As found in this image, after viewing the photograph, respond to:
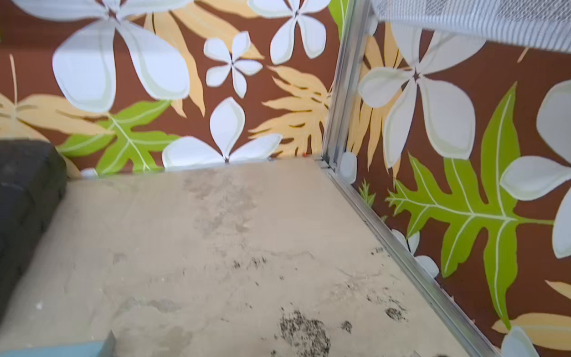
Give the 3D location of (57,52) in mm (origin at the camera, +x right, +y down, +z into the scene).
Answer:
(-319, -163, 428)

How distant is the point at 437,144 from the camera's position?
0.43 m

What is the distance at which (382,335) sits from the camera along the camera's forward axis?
31.7 cm

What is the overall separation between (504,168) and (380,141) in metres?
0.22

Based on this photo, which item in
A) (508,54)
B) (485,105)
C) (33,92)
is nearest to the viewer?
(508,54)

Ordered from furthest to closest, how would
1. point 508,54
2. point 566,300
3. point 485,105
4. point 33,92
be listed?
1. point 33,92
2. point 485,105
3. point 508,54
4. point 566,300

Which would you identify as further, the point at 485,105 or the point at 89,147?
the point at 89,147

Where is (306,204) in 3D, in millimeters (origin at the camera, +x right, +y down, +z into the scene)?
(34, 40, 492)

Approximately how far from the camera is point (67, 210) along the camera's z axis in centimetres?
41.9

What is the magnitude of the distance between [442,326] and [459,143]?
0.21 metres

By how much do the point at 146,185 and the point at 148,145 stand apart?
3.19 inches

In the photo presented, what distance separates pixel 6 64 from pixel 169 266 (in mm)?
346

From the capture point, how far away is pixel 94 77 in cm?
45.8

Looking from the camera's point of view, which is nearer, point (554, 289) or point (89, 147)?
point (554, 289)

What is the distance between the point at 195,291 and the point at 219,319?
0.148ft

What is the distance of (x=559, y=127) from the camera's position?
29.2cm

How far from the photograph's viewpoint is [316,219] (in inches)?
18.20

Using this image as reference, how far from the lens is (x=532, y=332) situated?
327 mm

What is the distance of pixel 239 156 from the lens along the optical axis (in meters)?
0.61

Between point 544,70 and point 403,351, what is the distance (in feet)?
0.93

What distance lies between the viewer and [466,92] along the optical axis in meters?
0.38

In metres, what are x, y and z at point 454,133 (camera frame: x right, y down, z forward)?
(0.213, -0.051, 0.401)

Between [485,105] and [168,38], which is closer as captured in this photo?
[485,105]
